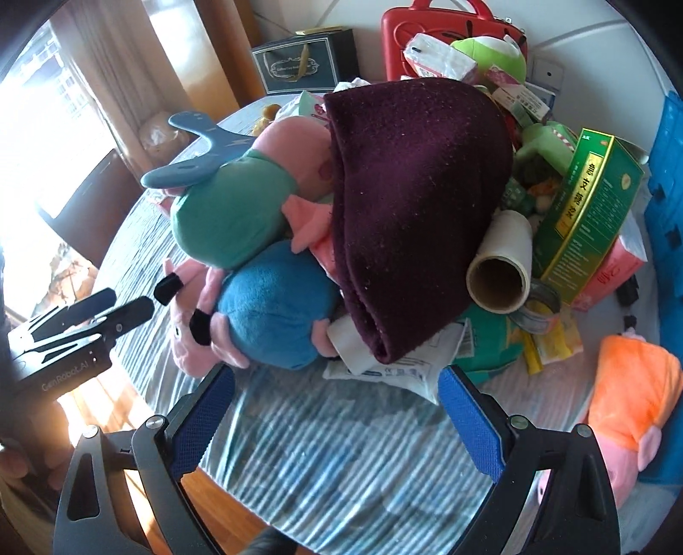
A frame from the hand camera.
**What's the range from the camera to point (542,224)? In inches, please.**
7.0 in.

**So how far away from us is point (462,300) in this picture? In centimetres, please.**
16.8 cm.

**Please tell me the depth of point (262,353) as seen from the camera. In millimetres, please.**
190 mm.

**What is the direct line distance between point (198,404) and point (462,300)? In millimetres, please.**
167 mm.

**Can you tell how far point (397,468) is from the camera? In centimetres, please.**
18.3 cm.

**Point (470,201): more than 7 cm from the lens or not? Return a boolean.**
True

